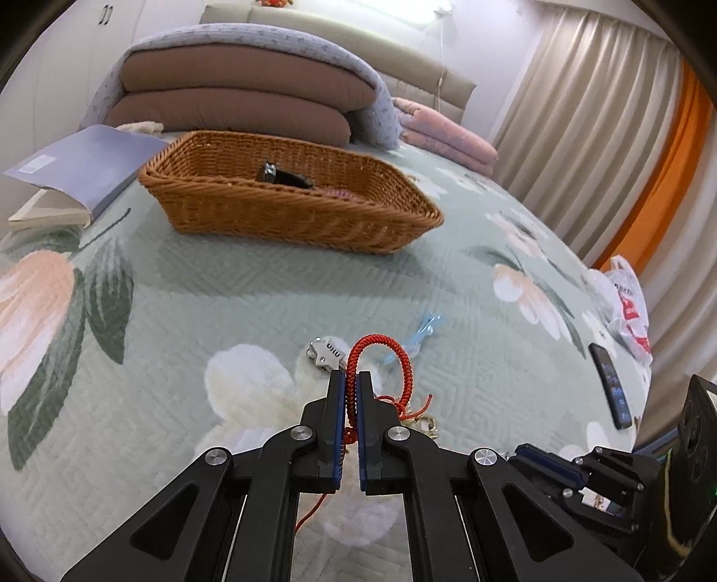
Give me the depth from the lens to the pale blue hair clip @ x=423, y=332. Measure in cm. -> I'd estimate 21.2 cm.
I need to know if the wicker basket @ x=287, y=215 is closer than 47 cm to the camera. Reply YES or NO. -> YES
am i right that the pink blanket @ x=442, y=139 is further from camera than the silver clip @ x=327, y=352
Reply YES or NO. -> YES
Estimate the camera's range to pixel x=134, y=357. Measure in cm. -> 12.6 cm.
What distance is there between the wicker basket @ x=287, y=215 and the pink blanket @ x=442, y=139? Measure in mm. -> Best guess: 1300 mm.
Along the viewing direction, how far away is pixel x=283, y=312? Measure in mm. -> It's 191 mm away.
